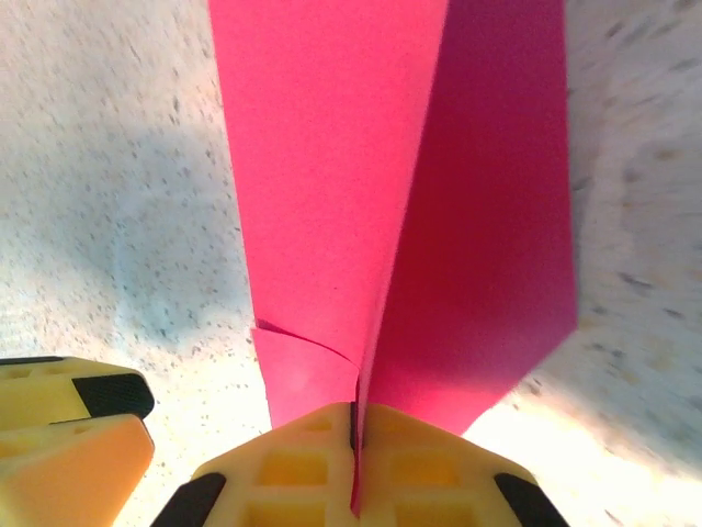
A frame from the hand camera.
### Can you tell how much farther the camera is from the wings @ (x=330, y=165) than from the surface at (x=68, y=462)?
It's 2.6 cm deeper.

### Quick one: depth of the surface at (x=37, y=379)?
I'd estimate 13.9 cm.

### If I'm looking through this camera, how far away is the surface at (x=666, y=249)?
It's roughly 8.7 cm from the lens.

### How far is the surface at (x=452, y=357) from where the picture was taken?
It's roughly 11.1 cm from the lens.

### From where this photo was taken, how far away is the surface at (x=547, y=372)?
Approximately 10.4 cm.

